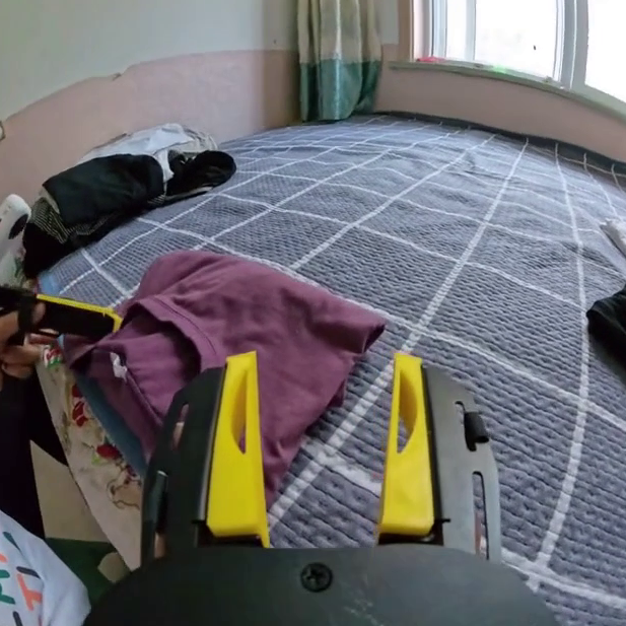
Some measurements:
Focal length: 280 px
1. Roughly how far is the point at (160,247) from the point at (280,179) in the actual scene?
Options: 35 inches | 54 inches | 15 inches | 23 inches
15 inches
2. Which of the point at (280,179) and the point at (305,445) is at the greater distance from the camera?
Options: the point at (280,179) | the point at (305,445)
the point at (280,179)
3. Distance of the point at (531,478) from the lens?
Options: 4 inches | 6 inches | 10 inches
6 inches
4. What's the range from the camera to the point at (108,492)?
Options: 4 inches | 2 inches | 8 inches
8 inches
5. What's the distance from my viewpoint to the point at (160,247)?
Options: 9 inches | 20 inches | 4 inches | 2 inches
20 inches
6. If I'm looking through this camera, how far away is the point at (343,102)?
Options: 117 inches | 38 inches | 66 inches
66 inches
